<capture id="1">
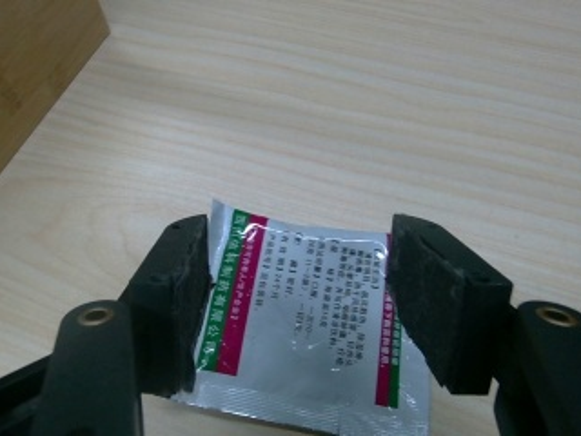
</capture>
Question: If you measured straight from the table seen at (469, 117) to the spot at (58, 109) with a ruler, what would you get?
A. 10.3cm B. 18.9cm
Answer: B

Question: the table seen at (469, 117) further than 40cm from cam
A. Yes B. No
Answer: B

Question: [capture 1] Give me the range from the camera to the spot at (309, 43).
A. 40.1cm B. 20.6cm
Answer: B

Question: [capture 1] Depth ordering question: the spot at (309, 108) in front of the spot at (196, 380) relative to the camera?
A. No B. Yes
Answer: A

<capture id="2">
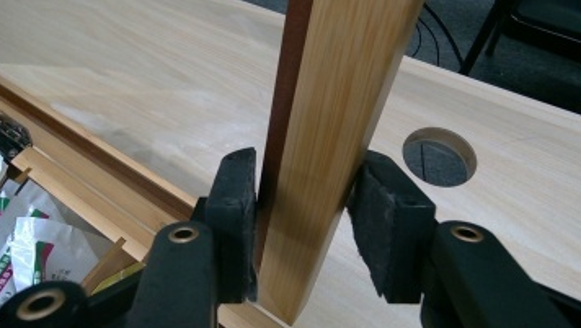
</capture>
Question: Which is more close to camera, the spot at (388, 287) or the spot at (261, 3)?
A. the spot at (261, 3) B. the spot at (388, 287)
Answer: B

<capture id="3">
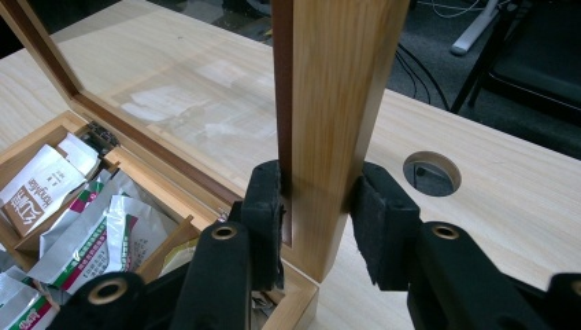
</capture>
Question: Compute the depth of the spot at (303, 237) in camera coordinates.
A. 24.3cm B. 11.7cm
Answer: B

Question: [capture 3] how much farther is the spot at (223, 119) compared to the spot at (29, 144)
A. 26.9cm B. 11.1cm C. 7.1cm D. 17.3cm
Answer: B

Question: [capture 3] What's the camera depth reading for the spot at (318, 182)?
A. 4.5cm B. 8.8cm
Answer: B

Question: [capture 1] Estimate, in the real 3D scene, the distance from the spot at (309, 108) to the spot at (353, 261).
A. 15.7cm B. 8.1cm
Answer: B

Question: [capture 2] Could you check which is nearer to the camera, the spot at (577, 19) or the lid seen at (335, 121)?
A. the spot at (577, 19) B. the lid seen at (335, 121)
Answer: B

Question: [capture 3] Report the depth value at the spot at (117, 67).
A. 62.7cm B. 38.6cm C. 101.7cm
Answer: B

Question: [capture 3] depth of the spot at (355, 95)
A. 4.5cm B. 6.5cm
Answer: B

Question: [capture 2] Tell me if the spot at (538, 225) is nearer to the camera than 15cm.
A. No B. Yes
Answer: A

